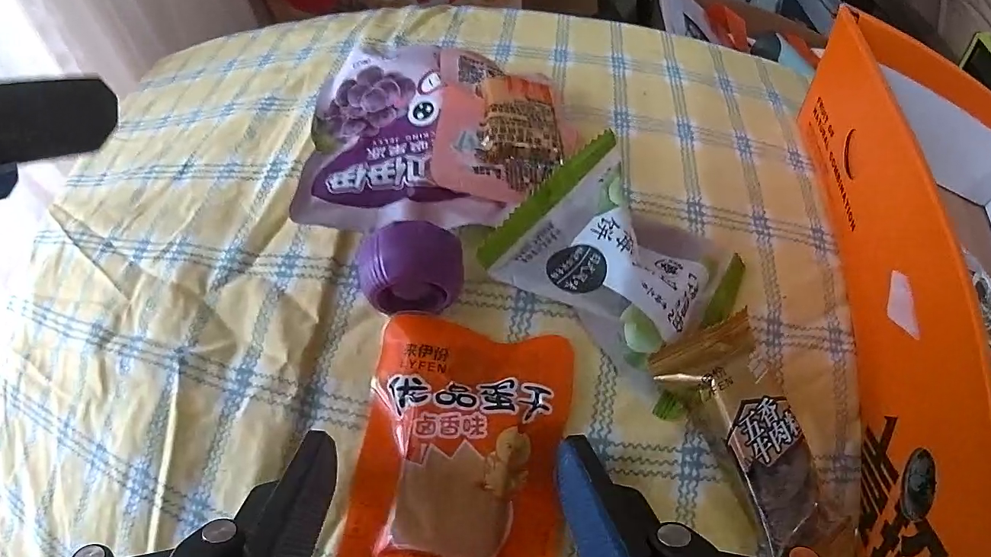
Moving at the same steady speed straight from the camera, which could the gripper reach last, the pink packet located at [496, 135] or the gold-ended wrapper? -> the pink packet
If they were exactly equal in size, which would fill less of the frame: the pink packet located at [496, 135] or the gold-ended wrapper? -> the pink packet
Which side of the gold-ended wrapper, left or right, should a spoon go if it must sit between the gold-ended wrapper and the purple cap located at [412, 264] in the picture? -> left
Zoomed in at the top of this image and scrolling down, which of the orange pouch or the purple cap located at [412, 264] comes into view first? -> the purple cap
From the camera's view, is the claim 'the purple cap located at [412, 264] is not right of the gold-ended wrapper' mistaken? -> no
